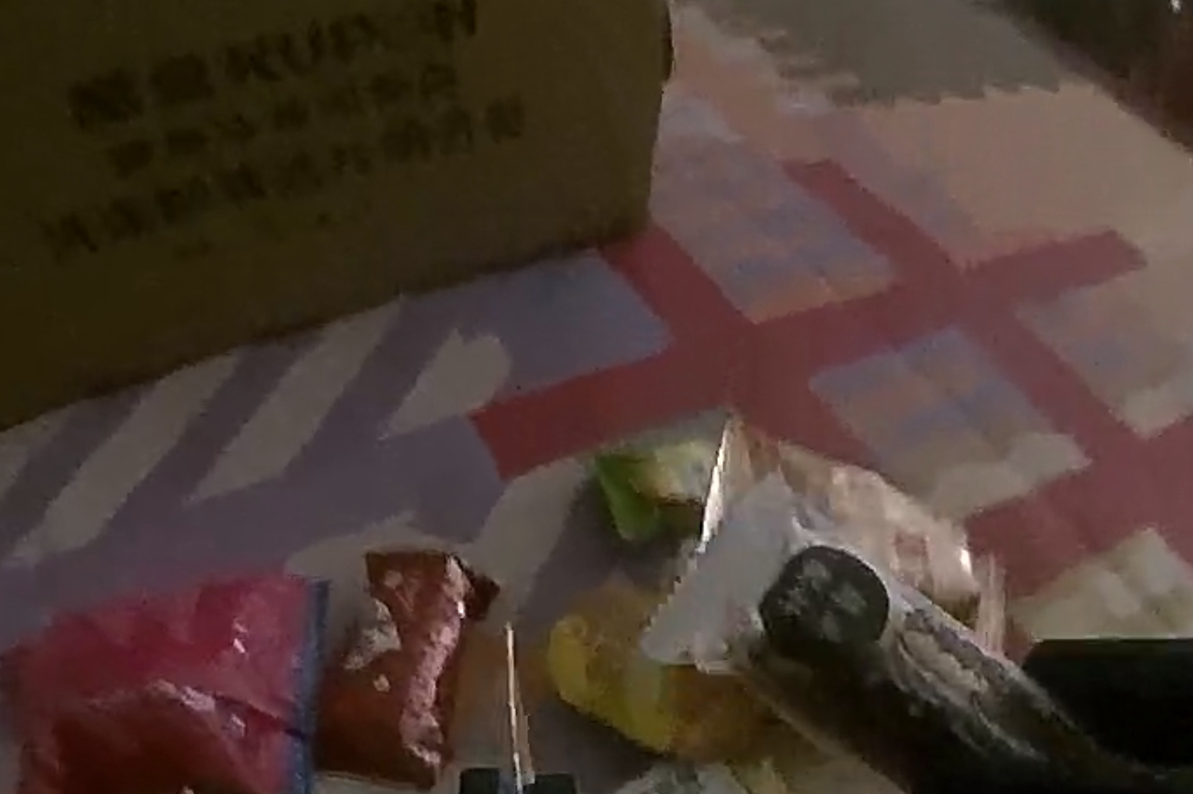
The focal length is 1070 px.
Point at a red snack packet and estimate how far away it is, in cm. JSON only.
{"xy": [387, 690], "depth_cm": 20.8}
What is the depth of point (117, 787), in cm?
19.5
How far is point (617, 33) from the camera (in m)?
0.271
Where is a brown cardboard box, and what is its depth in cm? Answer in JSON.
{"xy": [145, 70], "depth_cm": 22.2}
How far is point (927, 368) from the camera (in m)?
0.297
